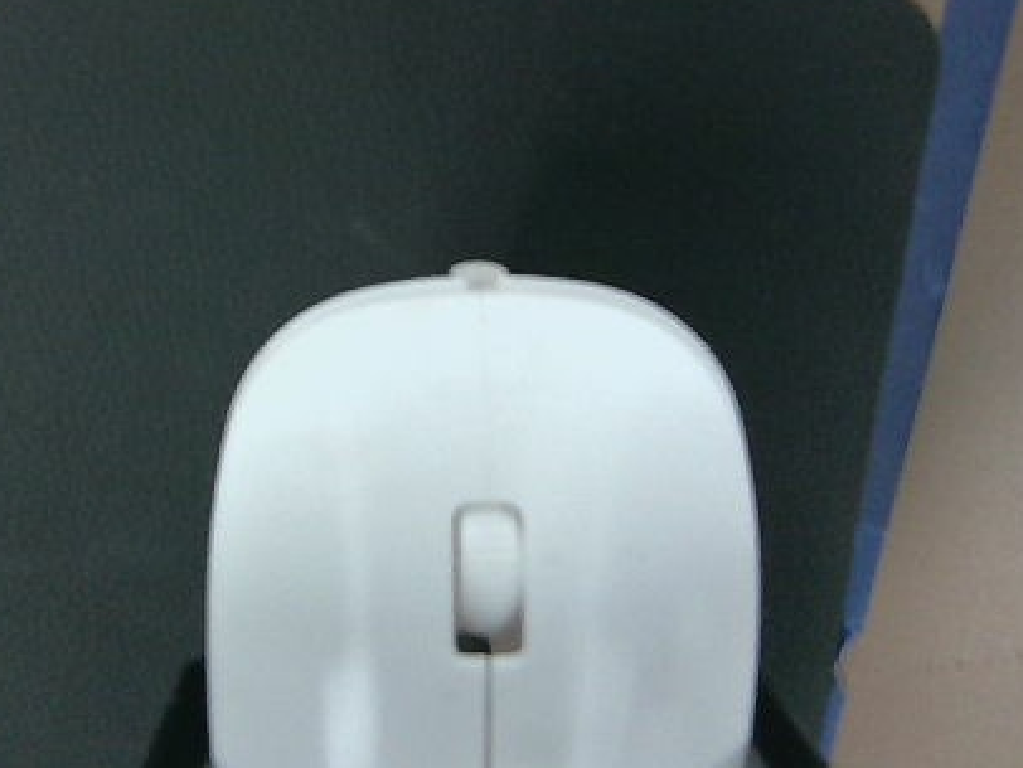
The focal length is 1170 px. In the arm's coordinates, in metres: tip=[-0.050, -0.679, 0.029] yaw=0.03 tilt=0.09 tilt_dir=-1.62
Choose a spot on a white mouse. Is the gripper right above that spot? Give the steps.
White mouse: at (485, 540)
Where the gripper would land: (461, 711)
Gap right in the picture ~ 0.000 m
Gap up in the picture ~ 0.040 m
Picture right, in the arm's axes = (cos(yaw), sin(yaw)) = (cos(0.03), sin(0.03)) = (1.000, 0.030)
Picture up, in the arm's axes = (-sin(yaw), cos(yaw)) = (-0.030, 1.000)
Move = gap right * picture right + gap up * picture up = 0.000 * (1.000, 0.030) + 0.040 * (-0.030, 1.000) = (-0.001, 0.040) m
Target = tip + move = (-0.050, -0.679) + (-0.001, 0.040) = (-0.051, -0.639) m
Distance to move = sqrt((-0.001)**2 + 0.040**2) = 0.040 m
Lined up (within 0.02 m)? 0.040 >= 0.02, so no
